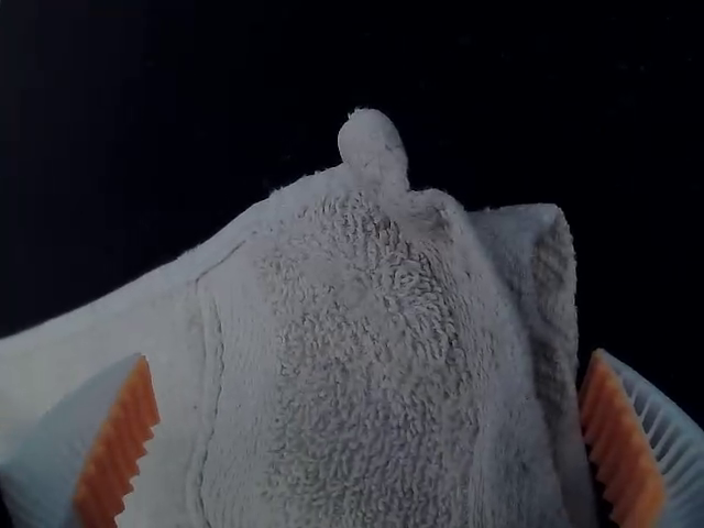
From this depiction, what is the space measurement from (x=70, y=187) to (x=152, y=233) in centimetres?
8.9

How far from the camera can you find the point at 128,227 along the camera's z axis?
0.230 metres

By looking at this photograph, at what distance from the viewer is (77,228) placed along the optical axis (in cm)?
25.9

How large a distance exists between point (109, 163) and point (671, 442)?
0.246 metres

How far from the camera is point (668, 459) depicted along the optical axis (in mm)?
85

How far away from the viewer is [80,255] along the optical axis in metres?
0.254

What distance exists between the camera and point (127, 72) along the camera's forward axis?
10.10 inches

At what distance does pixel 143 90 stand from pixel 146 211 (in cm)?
6.1

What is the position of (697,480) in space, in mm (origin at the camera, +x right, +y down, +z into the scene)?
(55, 33, 78)

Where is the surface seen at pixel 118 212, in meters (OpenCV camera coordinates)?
(-0.102, -0.026, 0.238)

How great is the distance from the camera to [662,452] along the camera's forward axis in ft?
0.284

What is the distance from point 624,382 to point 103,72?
0.279 metres

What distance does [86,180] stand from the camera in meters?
0.261

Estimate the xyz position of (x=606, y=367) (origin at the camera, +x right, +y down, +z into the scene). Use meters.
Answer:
(0.047, 0.018, 0.107)

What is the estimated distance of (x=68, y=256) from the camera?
262mm

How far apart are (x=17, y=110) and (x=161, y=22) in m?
0.160

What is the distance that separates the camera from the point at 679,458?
8.4cm
